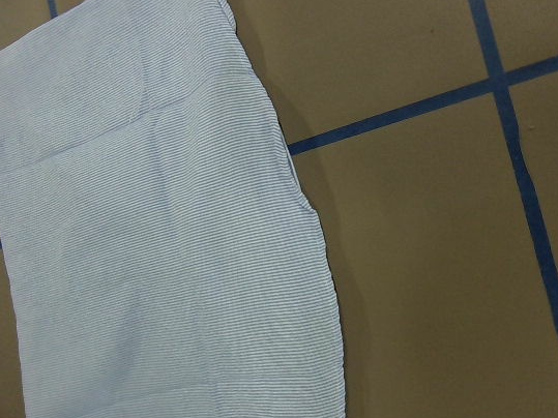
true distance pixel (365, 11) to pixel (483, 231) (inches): 7.5
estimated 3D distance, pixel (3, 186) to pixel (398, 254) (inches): 17.9
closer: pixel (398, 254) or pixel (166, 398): pixel (398, 254)
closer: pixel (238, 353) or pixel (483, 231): pixel (483, 231)
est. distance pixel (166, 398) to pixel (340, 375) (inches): 6.9
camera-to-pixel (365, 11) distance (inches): 14.7
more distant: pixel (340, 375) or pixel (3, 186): pixel (3, 186)
